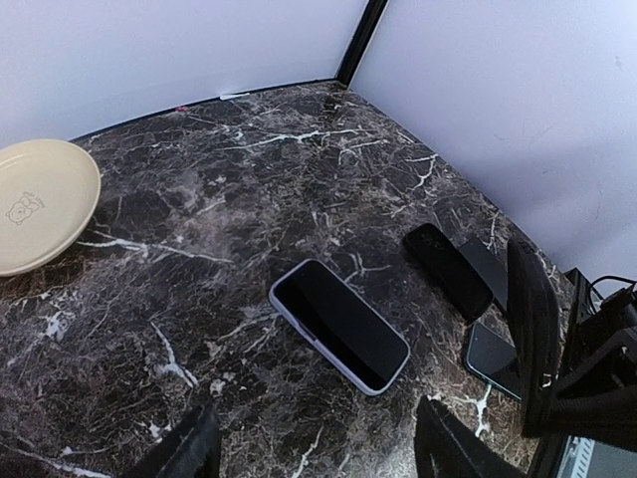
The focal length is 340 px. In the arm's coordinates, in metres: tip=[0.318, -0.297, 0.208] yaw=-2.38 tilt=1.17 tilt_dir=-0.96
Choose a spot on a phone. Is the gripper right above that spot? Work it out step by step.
Phone: at (317, 303)
Spot straight below the gripper: (238, 461)
Error right in the picture ≈ 0.063 m
Error up in the picture ≈ 0.158 m
Picture right, in the arm's axes = (cos(yaw), sin(yaw)) = (cos(-2.38), sin(-2.38)) = (-0.724, -0.690)
Picture up, in the arm's axes = (-sin(yaw), cos(yaw)) = (0.690, -0.724)
Move = error right × picture right + error up × picture up = 0.063 × (-0.724, -0.690) + 0.158 × (0.690, -0.724) = (0.063, -0.158) m
Target = tip + move = (0.318, -0.297) + (0.063, -0.158) = (0.381, -0.455) m
Length of the move = √(0.063² + (-0.158)²) = 0.170 m
Lined up (within 0.02 m)? 0.170 ≥ 0.02, so no
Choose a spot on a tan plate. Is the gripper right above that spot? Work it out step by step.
Tan plate: at (50, 178)
Spot straight below the gripper: (238, 461)
Error right in the picture ≈ -0.269 m
Error up in the picture ≈ 0.250 m
Picture right, in the arm's axes = (cos(yaw), sin(yaw)) = (cos(-2.38), sin(-2.38)) = (-0.724, -0.690)
Picture up, in the arm's axes = (-sin(yaw), cos(yaw)) = (0.690, -0.724)
Move = error right × picture right + error up × picture up = -0.269 × (-0.724, -0.690) + 0.250 × (0.690, -0.724) = (0.367, 0.005) m
Target = tip + move = (0.318, -0.297) + (0.367, 0.005) = (0.685, -0.292) m
Length of the move = √(0.367² + 0.005²) = 0.367 m
Lined up (within 0.02 m)? 0.367 ≥ 0.02, so no
